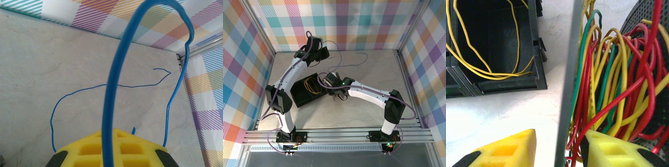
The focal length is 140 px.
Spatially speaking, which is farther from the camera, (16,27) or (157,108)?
(157,108)

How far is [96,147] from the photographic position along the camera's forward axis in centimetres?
7.2

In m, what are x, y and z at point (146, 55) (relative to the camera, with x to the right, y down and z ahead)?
(0.151, -0.118, 0.565)

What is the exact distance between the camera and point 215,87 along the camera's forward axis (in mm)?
619

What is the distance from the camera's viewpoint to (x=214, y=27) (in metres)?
0.529

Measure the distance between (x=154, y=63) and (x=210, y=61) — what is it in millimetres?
296

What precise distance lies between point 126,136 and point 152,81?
49.2cm

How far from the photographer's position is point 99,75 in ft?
1.389

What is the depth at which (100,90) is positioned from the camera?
1.347 ft

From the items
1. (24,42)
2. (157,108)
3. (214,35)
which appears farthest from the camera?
(214,35)

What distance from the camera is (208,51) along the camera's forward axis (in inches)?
25.25

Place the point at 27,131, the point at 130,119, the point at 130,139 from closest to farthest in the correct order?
the point at 130,139
the point at 27,131
the point at 130,119

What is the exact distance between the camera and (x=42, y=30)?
1.207 feet

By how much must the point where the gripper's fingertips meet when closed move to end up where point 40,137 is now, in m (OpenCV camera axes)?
(-0.154, 0.084, 0.207)

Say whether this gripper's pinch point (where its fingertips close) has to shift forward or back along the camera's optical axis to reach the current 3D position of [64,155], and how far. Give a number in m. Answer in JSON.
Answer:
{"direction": "back", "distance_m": 0.033}

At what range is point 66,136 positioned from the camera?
327mm

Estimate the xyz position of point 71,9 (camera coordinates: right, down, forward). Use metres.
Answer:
(-0.105, -0.205, 0.372)

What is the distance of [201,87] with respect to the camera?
2.195 feet

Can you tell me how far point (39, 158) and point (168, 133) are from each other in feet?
1.423

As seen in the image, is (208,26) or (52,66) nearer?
(52,66)

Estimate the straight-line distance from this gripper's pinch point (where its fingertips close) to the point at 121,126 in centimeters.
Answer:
33.6

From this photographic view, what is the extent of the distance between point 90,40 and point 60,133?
11.47 inches

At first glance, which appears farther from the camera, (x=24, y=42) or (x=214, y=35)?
(x=214, y=35)

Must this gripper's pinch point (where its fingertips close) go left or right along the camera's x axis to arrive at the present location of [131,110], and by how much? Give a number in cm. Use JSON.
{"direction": "right", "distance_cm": 7.2}

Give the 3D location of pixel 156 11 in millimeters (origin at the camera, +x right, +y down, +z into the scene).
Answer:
(143, -221, 414)

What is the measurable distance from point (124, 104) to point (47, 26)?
0.324 m

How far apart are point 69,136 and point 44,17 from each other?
1.102 ft
